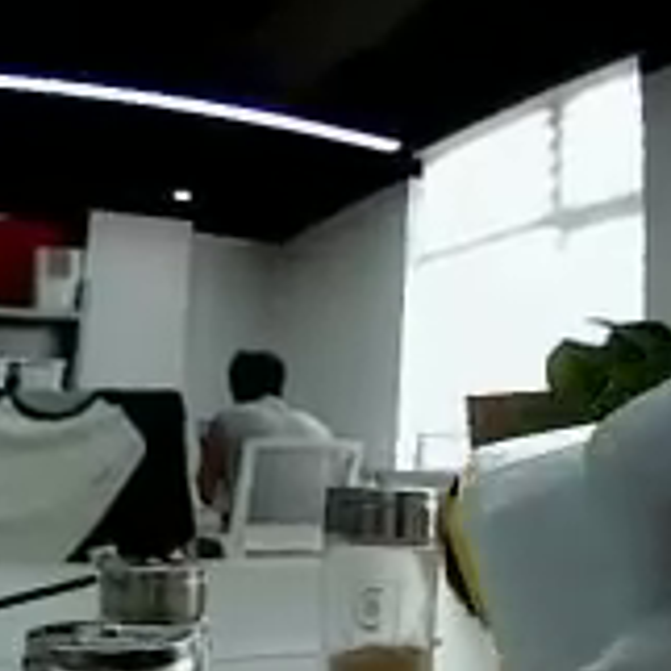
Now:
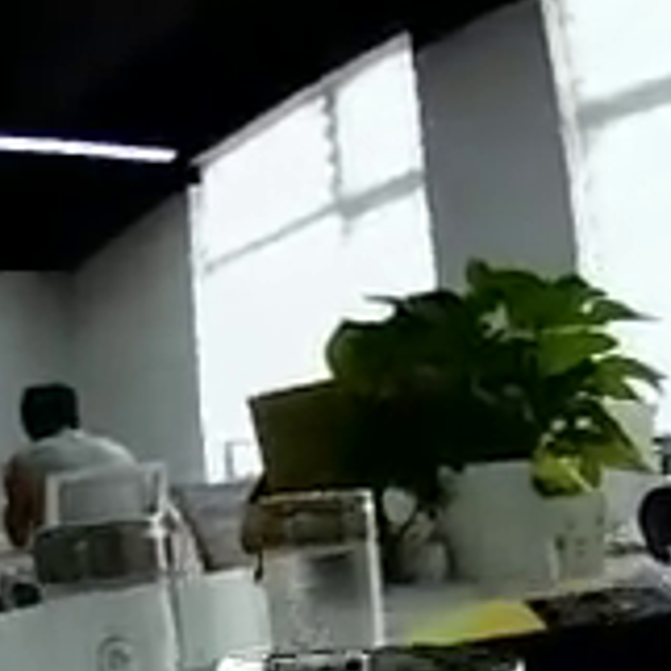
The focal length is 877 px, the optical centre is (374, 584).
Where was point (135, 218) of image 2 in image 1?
[352, 202]
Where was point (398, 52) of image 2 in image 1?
[625, 74]
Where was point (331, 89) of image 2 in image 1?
[557, 102]
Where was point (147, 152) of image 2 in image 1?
[371, 139]
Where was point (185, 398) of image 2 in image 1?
[386, 385]
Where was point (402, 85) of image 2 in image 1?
[627, 108]
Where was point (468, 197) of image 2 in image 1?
out of view
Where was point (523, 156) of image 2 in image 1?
out of view
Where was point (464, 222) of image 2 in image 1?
out of view
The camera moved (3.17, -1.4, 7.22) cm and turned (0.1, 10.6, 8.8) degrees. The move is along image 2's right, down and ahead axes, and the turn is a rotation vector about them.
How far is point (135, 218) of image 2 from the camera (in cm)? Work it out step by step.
Same point in image 1: (352, 202)
Lens distortion: too large to triangulate
Depth: about 469.1 cm
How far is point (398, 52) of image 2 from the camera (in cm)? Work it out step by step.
Same point in image 1: (625, 74)
Lens distortion: too large to triangulate
Depth: about 310.6 cm
